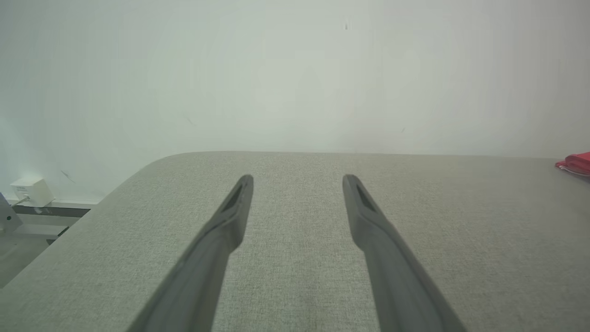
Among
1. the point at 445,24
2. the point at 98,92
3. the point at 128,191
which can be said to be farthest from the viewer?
the point at 98,92

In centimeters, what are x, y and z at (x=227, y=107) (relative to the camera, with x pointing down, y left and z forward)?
(-18.6, 18.4, 60.2)

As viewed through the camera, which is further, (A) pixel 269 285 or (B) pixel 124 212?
(B) pixel 124 212

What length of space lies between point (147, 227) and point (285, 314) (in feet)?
0.681

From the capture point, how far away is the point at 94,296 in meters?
0.202

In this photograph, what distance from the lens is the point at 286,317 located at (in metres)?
0.187

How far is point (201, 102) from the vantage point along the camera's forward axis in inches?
23.52

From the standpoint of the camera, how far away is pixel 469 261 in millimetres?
227

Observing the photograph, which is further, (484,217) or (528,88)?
(528,88)

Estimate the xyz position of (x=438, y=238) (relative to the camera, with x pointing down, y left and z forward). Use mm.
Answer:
(72, -163, 253)

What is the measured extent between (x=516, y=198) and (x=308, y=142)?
0.457m

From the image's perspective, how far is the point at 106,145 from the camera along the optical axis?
660 millimetres

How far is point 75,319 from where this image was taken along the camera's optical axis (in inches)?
7.26

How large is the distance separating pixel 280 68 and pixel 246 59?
0.087m

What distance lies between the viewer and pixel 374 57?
1.777 feet

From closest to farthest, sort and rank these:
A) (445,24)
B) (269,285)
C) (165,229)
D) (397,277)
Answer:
1. (397,277)
2. (269,285)
3. (165,229)
4. (445,24)

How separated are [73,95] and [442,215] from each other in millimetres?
911

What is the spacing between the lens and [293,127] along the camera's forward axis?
2.054 feet

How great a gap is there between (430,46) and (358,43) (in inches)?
6.92

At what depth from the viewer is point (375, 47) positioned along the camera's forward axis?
1.744 feet

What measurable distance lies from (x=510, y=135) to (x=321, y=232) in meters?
0.718

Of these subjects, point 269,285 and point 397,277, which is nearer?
point 397,277

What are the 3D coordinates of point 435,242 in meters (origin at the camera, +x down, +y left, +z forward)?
(0.075, -0.157, 0.247)
